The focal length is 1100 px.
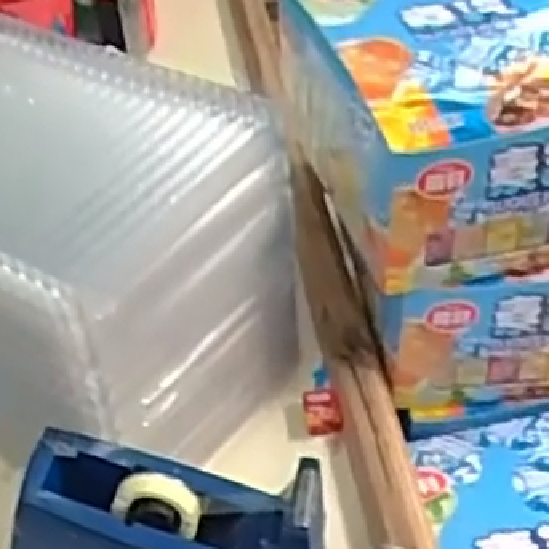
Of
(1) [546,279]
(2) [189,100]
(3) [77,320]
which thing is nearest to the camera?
(3) [77,320]

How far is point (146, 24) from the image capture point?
3.034ft

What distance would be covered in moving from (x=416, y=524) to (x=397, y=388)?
0.11 meters

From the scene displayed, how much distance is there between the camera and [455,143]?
0.53m

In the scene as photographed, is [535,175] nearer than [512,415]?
Yes

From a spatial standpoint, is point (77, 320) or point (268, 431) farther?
point (268, 431)

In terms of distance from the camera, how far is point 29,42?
584mm

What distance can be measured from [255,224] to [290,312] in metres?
0.06

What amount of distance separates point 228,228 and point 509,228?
0.466 feet

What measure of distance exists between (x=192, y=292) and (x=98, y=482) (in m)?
0.13

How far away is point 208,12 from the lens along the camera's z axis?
3.309 ft

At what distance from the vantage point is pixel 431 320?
1.923 feet

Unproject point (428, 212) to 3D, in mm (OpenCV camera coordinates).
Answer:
(73, -30, 542)

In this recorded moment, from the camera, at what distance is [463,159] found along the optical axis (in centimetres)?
52.5

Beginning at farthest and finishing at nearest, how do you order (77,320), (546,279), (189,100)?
(546,279), (189,100), (77,320)

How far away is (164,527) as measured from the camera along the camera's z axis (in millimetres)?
455

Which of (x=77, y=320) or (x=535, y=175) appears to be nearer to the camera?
(x=77, y=320)

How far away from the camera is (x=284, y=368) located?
1.976 ft

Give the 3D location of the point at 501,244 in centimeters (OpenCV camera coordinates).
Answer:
(11.4, -1.6, 57.0)

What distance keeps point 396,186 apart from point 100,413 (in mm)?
178

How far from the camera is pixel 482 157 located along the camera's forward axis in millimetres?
527

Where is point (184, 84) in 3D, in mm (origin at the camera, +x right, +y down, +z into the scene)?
(-44, -93, 533)
